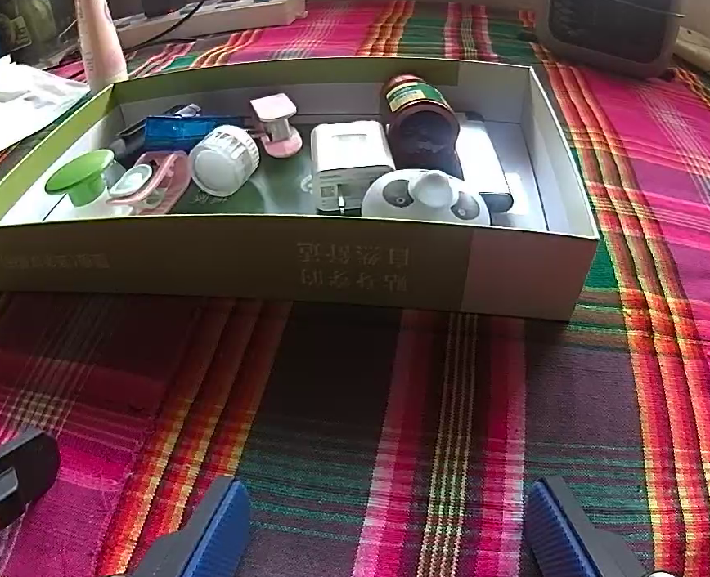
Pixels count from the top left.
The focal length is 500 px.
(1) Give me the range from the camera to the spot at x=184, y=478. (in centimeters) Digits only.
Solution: 12.5
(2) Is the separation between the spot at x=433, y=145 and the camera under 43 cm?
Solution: yes
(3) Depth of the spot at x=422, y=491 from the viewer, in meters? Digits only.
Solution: 0.119
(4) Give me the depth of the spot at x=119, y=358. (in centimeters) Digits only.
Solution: 15.7
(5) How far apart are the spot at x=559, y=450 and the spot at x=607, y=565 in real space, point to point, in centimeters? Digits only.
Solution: 5.5
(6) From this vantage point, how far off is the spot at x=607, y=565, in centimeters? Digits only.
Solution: 7.1
